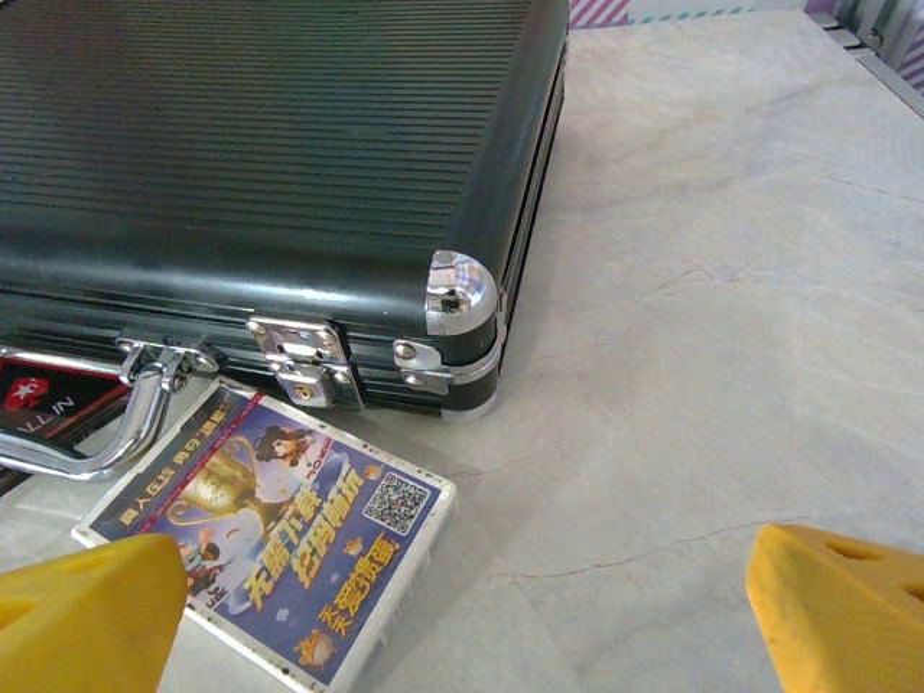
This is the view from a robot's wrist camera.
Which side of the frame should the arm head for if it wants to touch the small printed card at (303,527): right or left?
Left.
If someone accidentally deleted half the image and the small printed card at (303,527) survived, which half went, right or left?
Right.
